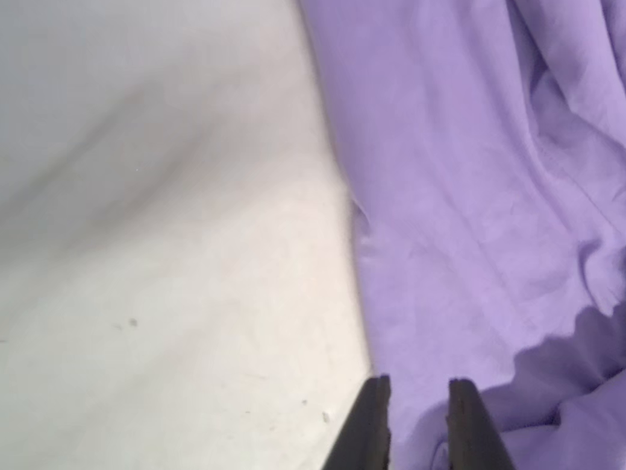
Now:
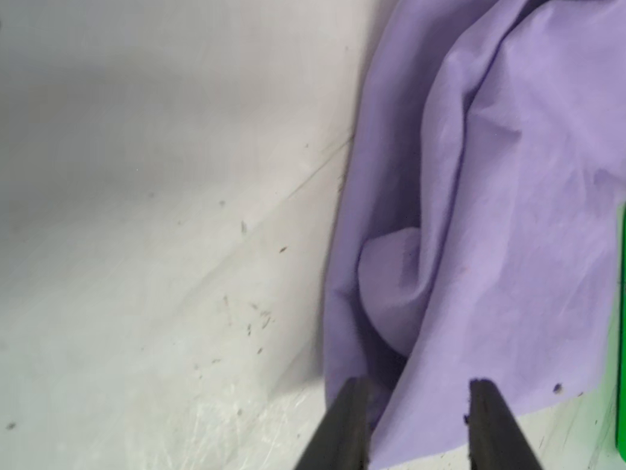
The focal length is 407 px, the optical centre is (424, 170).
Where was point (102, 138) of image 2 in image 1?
[215, 374]
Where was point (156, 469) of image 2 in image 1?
out of view
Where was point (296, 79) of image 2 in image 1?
[359, 272]
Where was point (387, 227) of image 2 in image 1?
hidden
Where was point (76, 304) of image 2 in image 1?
out of view
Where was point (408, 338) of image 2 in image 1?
out of view
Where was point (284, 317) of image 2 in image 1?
out of view
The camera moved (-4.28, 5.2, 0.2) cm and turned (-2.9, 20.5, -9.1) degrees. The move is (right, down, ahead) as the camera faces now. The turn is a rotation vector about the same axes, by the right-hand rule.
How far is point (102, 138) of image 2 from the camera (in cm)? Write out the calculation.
Match in image 1: (215, 374)
Lens distortion: small, but non-square pixels can throw off triangulation
Depth by eye ≈ 10.6 cm
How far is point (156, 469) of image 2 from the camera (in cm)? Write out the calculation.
Match in image 1: out of view, so can't triangulate
Depth by eye ≈ 12.2 cm
